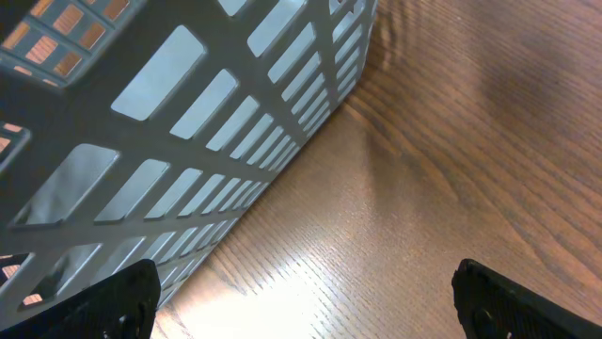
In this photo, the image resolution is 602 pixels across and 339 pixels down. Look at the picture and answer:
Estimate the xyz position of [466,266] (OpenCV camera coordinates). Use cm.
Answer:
(4.7, 2.8, 8.7)

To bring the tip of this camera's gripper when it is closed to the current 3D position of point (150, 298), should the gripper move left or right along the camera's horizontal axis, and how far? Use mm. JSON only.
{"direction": "left", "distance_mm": 46}

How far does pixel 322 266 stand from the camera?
263mm

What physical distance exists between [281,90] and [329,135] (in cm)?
15.2

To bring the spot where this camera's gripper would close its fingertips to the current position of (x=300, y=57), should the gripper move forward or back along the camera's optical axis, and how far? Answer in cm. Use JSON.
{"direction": "forward", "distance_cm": 2.8}

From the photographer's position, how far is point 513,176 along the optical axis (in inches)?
9.65

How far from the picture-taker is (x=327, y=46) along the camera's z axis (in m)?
0.138

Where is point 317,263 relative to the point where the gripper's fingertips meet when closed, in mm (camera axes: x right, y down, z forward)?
(14, 47, 169)

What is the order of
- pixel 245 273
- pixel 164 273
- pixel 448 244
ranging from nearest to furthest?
pixel 164 273 < pixel 448 244 < pixel 245 273

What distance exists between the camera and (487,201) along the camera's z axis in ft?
0.807

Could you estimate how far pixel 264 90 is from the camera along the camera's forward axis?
0.391ft

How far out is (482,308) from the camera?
0.077 m

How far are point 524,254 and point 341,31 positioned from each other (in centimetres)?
22.3

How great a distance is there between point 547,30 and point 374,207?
210mm

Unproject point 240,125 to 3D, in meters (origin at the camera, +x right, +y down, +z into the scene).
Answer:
(-0.025, -0.018, 0.123)

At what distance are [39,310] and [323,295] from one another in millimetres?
200

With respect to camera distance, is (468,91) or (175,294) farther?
(175,294)

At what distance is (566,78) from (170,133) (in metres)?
0.307

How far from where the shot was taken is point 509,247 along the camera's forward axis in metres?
0.238

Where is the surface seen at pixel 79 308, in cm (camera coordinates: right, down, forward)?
(-5.0, 3.1, 6.8)

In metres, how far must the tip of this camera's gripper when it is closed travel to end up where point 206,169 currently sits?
0.060

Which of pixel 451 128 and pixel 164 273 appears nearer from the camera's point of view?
pixel 164 273

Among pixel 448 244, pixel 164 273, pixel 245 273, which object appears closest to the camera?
pixel 164 273

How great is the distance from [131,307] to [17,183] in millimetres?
44

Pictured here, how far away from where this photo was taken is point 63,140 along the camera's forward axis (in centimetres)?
6.4

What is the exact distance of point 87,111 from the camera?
64 mm
